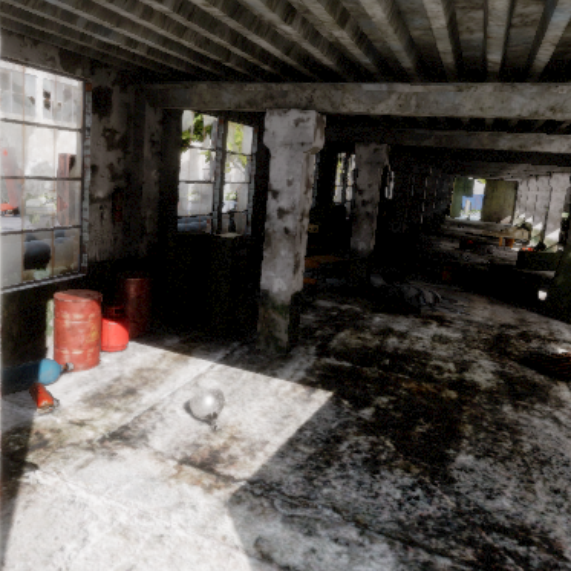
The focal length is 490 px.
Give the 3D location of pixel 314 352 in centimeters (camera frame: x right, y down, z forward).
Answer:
(48, 109, 843)

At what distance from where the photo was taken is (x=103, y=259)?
27.6 feet

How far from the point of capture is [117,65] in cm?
772

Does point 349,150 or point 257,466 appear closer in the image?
point 257,466

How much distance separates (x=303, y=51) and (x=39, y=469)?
597cm

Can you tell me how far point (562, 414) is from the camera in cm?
702

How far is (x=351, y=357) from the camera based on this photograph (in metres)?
8.38

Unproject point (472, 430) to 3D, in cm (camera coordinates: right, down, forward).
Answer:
(229, 175, 631)

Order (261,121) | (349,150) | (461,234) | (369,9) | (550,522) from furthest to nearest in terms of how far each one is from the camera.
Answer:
(461,234)
(349,150)
(261,121)
(550,522)
(369,9)

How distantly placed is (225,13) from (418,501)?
513 cm

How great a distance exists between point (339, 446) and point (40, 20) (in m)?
6.16

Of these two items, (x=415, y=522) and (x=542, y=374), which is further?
(x=542, y=374)

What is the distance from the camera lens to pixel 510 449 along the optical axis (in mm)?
5967

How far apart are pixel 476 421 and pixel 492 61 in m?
4.53

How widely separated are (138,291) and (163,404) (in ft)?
8.56

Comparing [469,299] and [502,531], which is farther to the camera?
[469,299]

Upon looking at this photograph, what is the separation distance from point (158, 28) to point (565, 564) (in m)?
6.54

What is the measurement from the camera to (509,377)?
8159mm

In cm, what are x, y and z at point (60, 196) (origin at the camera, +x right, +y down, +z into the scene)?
(-1025, -411, 2167)

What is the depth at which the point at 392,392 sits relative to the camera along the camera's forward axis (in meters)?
7.18

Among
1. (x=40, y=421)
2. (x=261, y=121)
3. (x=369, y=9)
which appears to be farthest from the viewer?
(x=261, y=121)

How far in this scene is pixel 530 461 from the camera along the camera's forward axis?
575 centimetres

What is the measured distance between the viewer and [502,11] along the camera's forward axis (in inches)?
163
